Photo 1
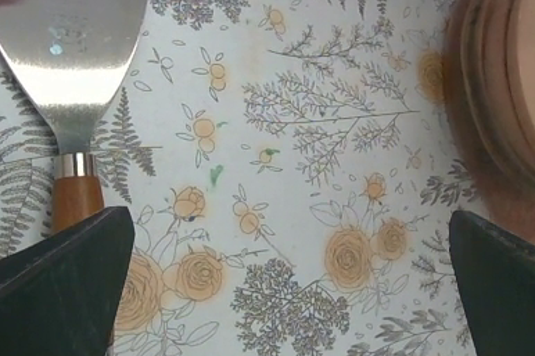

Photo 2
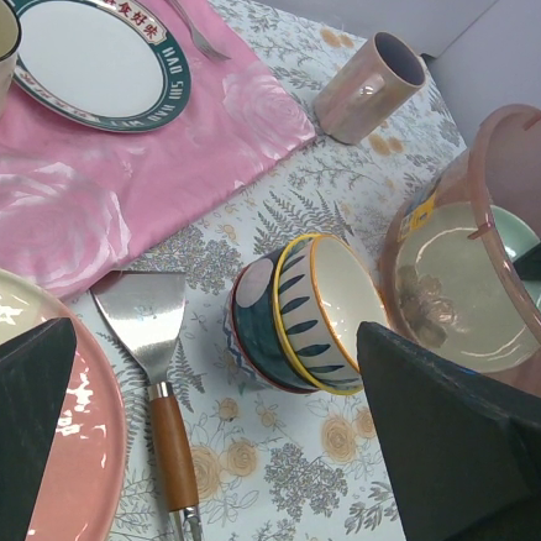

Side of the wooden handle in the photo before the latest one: left.
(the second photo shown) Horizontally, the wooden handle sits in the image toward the left.
